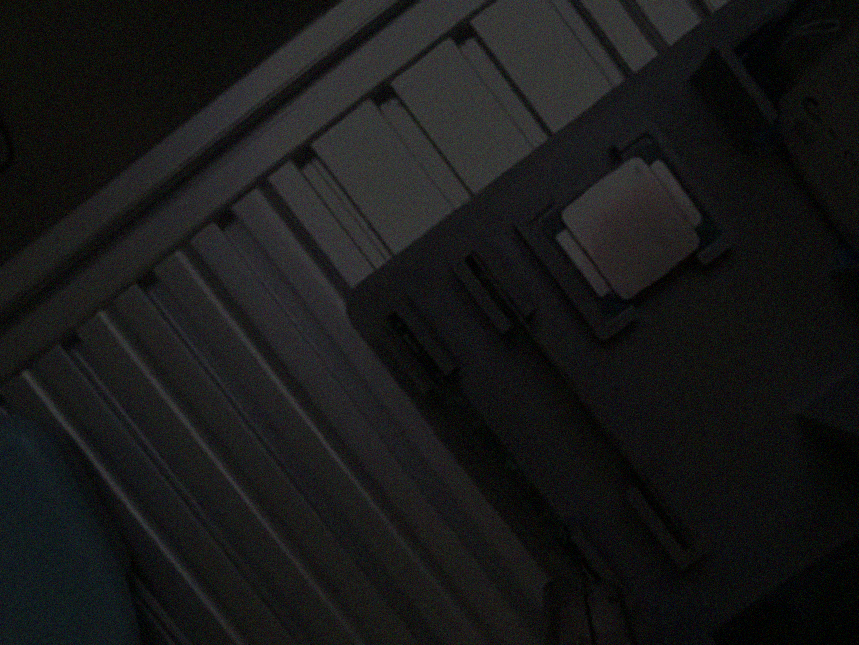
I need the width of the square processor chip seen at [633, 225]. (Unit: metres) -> approx. 0.050m
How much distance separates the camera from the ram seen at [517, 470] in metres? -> approx. 0.315m
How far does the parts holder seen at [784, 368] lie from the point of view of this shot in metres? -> approx. 0.317m
